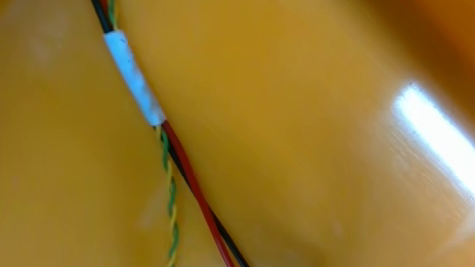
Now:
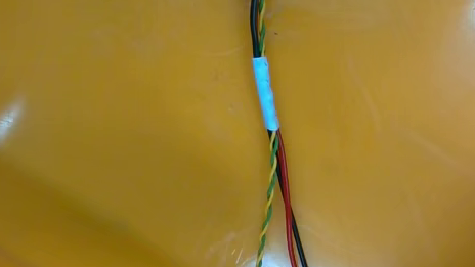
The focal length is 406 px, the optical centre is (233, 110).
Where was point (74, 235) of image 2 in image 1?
out of view
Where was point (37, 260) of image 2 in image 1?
out of view
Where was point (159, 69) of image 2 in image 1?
out of view
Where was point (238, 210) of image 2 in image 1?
out of view
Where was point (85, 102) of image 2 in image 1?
out of view
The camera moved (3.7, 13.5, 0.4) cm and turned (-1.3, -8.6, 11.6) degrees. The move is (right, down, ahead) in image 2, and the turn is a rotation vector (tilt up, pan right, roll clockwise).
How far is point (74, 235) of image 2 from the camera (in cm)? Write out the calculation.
Same point in image 1: out of view, so can't triangulate
Estimated depth ≈ 16.0 cm
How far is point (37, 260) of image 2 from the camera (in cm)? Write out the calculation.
Same point in image 1: out of view, so can't triangulate
Estimated depth ≈ 16.5 cm
